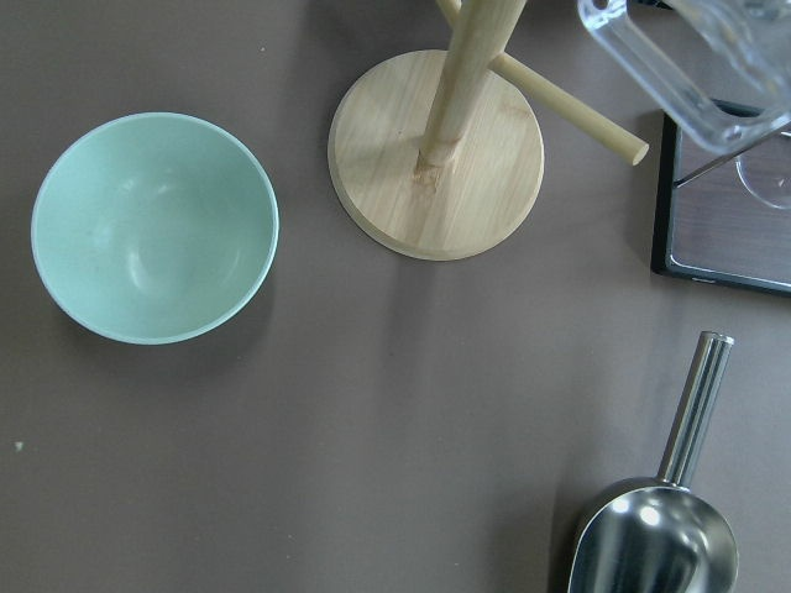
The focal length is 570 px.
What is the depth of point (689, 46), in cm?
43.4
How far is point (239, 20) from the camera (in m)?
0.40
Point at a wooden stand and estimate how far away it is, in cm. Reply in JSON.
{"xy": [435, 155], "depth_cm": 36.9}
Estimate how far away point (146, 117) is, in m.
0.33
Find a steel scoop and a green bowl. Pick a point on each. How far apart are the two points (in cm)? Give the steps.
Steel scoop: pixel (656, 545), depth ~ 34.7 cm
Green bowl: pixel (155, 227), depth ~ 36.3 cm
Difference across the image ~ 36.8 cm
Depth difference = 36.3 - 34.7 = 1.6 cm
Total distance = sqrt(difference across the image**2 + depth difference**2) = sqrt(36.8**2 + 1.6**2) = 36.8 cm
